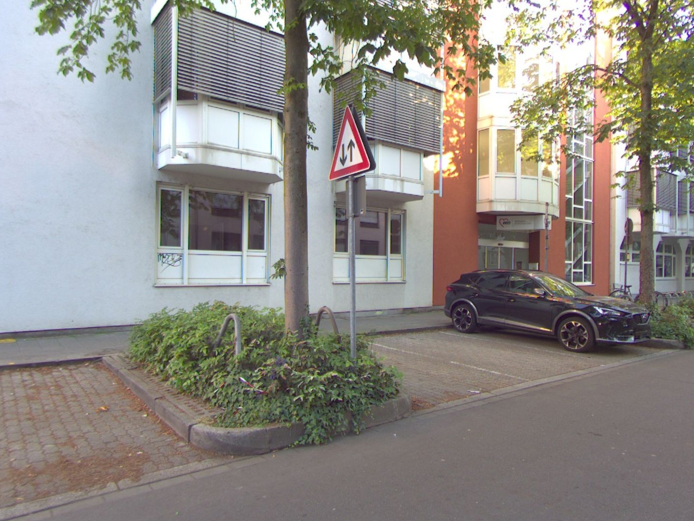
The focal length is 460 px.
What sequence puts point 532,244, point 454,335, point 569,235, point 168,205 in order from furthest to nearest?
1. point 569,235
2. point 532,244
3. point 168,205
4. point 454,335

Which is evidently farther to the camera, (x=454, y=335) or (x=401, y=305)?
(x=401, y=305)

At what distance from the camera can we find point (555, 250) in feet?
67.4

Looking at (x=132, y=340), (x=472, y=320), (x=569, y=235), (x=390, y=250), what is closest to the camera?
(x=132, y=340)

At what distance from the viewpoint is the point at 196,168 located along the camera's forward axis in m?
9.98

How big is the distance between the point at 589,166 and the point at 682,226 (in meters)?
8.13

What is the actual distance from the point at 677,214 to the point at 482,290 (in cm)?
2219

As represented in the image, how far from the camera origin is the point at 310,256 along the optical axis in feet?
39.8

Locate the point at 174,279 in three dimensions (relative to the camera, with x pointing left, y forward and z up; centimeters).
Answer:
(376, 998, -40)

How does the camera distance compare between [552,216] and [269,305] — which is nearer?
[269,305]

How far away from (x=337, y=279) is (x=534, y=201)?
8.44 m

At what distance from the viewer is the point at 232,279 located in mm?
10819

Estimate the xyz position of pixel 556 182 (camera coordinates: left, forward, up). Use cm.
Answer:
(-912, 2058, 327)

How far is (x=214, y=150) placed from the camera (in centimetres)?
922

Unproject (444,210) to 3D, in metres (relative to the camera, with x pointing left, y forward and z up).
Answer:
(-3.29, 15.88, 1.61)

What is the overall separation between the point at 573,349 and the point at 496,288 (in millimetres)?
2139

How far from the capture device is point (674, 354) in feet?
28.9

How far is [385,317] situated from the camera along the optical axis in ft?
40.9

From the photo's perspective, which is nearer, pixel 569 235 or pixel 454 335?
pixel 454 335

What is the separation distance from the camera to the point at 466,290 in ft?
37.0

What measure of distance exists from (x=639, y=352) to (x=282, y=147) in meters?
8.07

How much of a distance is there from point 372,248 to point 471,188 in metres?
4.08

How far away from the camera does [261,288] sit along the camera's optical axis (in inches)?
442
